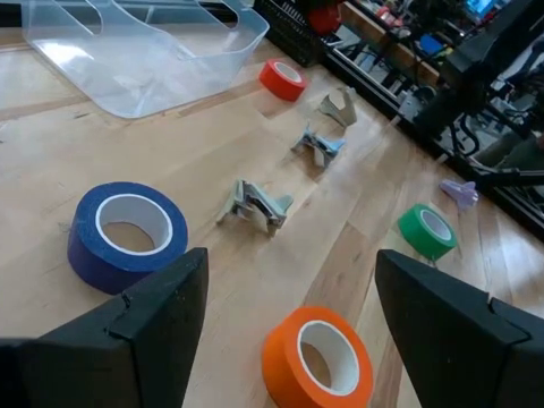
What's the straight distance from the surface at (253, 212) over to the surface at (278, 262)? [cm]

Straight line: 4.2 centimeters.

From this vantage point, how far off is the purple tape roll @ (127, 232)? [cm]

Maybe 22.2 centimeters.

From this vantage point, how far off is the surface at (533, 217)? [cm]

Depth: 70.2 centimeters.

